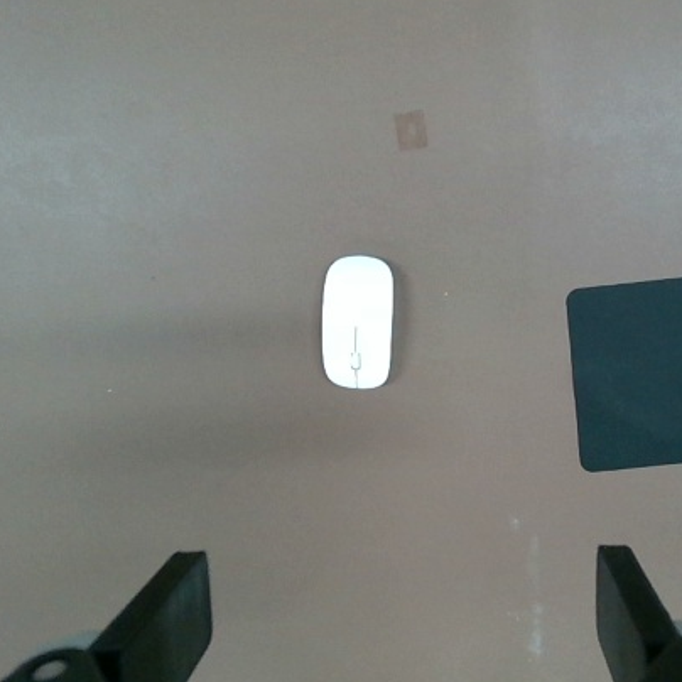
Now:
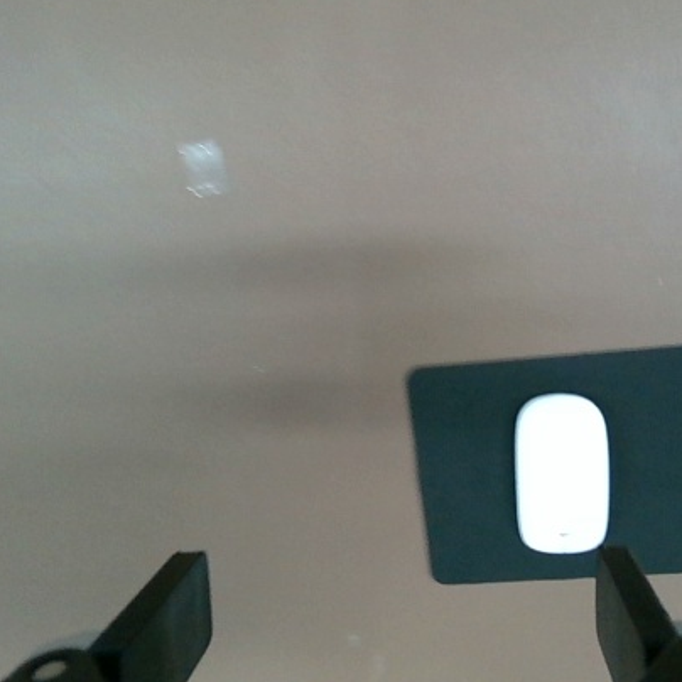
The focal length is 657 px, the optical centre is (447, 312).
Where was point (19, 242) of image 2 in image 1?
[251, 193]
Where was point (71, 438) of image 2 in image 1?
[282, 357]
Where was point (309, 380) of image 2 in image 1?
[487, 302]
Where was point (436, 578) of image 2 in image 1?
[585, 467]
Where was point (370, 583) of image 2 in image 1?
[529, 474]
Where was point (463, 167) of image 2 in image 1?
[615, 130]
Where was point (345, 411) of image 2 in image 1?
[515, 327]
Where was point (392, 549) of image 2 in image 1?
[549, 443]
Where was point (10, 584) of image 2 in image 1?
[218, 489]
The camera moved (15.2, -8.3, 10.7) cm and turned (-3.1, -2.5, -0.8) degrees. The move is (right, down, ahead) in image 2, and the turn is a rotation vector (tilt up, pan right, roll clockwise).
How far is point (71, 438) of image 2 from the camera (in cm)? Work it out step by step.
Same point in image 1: (282, 357)
Lens distortion: small
With the camera's turn undone = (282, 357) rotated by (3.1, 2.5, 0.8) degrees = (312, 319)
Disparity in x = 312 - 71 = 241 px
Pixels from centre = 312 - 447 = -135 px
Depth = (focal length * move right - pixels from centre * move ahead) / disparity = (657 * 15.2 - (-135) * 10.7) / 241 = (9986.4 - (-1444.5)) / 241 = 11430.9 / 241 = 47.4 cm
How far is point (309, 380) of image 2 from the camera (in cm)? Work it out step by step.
Same point in image 1: (487, 302)
Lens distortion: small
With the camera's turn undone = (487, 302) rotated by (3.1, 2.5, 0.8) degrees = (516, 267)
Disparity in x = 516 - 309 = 207 px
Pixels from centre = 516 - 447 = 69 px
Depth = (focal length * move right - pixels from centre * move ahead) / disparity = (657 * 15.2 - 69 * 10.7) / 207 = (9986.4 - 738.3) / 207 = 9248.1 / 207 = 44.7 cm
